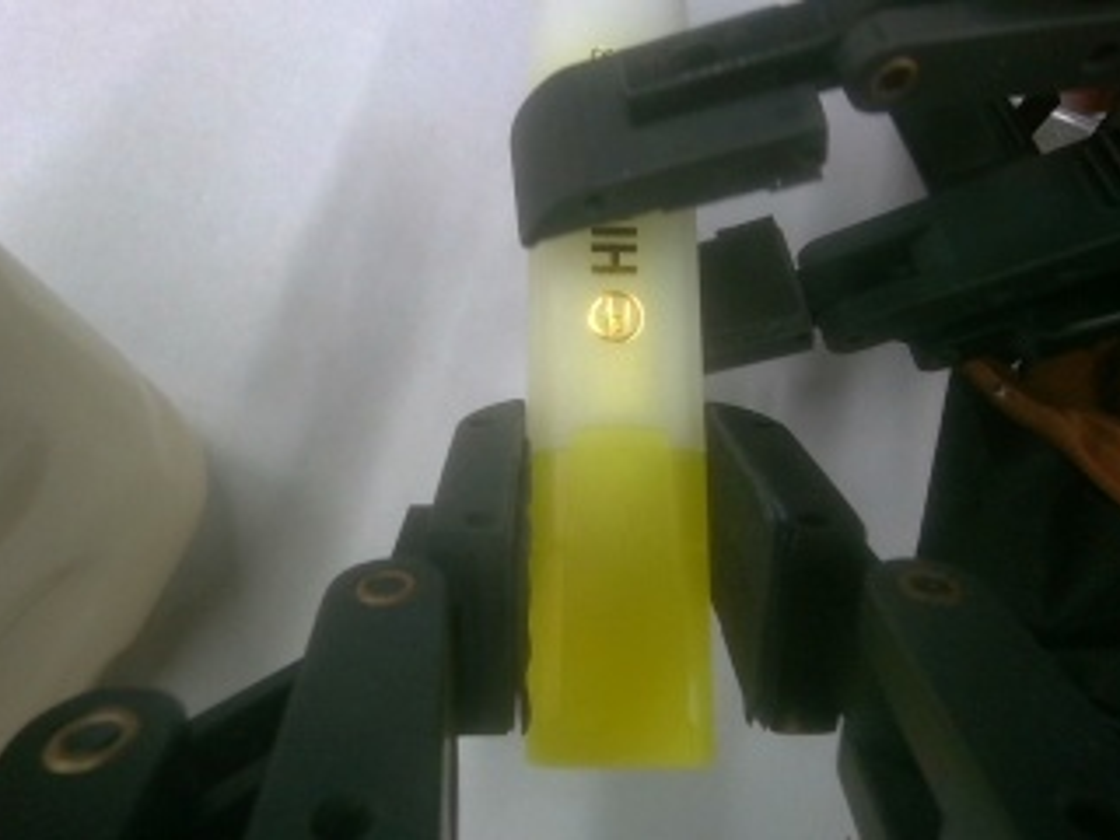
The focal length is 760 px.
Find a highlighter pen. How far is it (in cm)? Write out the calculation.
Pixel: (617, 617)
Endpoints: (533, 490), (705, 490)
Apparent size = 705 - 533 = 172 px
Physical size ≈ 1.9 cm
Distance from the camera = focal length · physical size / apparent size = 760 · 1.9 / 172 = 8.4 cm
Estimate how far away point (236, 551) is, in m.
0.151
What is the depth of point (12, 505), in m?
0.083
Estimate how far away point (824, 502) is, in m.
0.075
